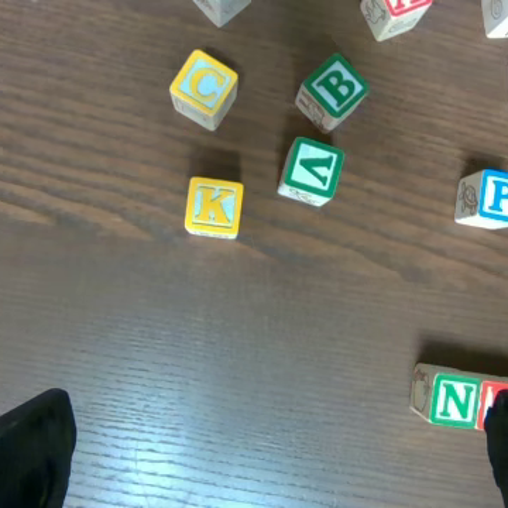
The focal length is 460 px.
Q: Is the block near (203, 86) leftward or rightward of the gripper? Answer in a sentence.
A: For alignment with the block near (203, 86), the direction of travel is left.
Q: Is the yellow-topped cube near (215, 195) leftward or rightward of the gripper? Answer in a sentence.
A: For alignment with the yellow-topped cube near (215, 195), the direction of travel is left.
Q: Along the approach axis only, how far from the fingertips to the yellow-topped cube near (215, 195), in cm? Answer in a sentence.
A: The axial distance from the jaws to the yellow-topped cube near (215, 195) is 17.6 cm.
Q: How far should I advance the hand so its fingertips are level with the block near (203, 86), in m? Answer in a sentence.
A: In the gripper's forward direction, the gap from the tips to the block near (203, 86) measures 0.206 m.
